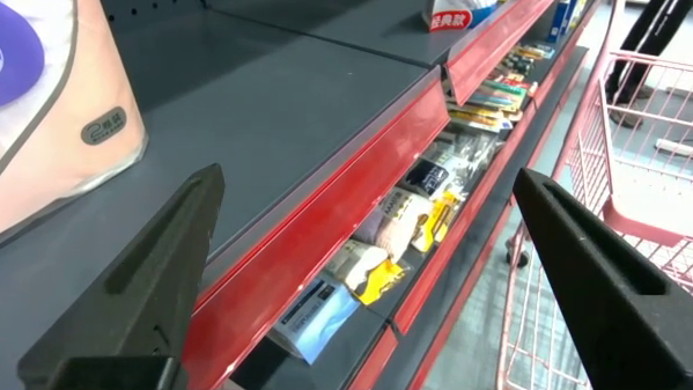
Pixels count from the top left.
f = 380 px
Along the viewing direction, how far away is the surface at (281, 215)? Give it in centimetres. About 19.5 centimetres.
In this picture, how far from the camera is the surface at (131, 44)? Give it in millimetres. About 364 millimetres.
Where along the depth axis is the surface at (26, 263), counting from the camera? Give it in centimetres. About 17.3 centimetres.
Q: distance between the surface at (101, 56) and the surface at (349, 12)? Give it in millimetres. About 297 millimetres.
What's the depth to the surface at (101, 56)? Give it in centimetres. About 18.6 centimetres.
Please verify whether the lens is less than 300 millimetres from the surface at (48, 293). Yes.
